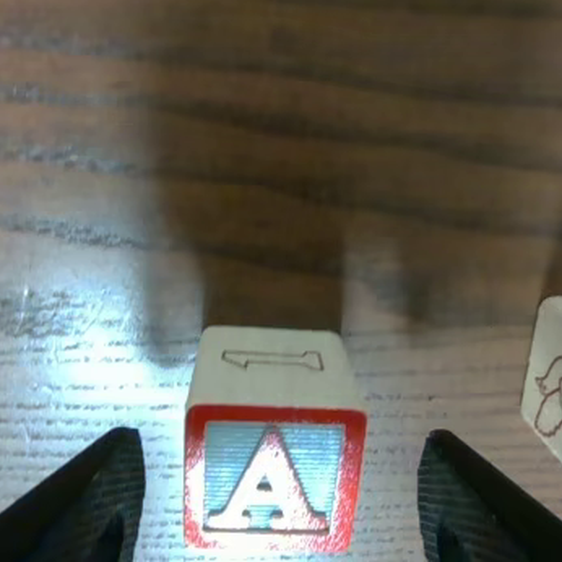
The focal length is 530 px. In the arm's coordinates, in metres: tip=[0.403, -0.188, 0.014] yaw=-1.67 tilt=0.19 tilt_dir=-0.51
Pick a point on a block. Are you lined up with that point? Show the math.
Block: at (273, 465)
Going straight down, the gripper lands at: (271, 456)
Gap right in the image ~ 0.000 m
Gap up in the image ~ 0.005 m
Image right, in the arm's axes = (cos(yaw), sin(yaw)) = (cos(-1.67), sin(-1.67)) = (-0.099, -0.995)
Image up, in the arm's axes = (-sin(yaw), cos(yaw)) = (0.995, -0.099)
Move = gap right * image right + gap up * image up = 0.000 * (-0.099, -0.995) + 0.005 * (0.995, -0.099) = (0.005, 0.000) m
Goal = tip + move = (0.403, -0.188) + (0.005, 0.000) = (0.408, -0.188) m
Distance to move = sqrt(0.005**2 + 0.000**2) = 0.005 m
Lined up (within 0.02 m)? 0.005 < 0.02, so yes
